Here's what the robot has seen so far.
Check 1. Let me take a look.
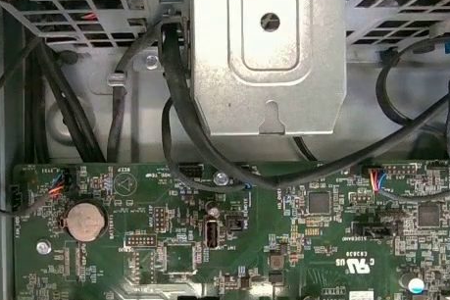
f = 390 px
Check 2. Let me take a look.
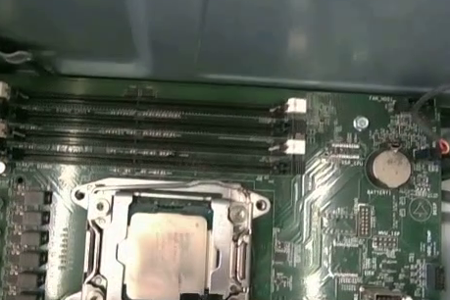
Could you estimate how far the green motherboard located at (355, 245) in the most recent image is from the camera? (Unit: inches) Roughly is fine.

Around 8 inches.

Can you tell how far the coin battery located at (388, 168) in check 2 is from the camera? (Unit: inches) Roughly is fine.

Maybe 8 inches.

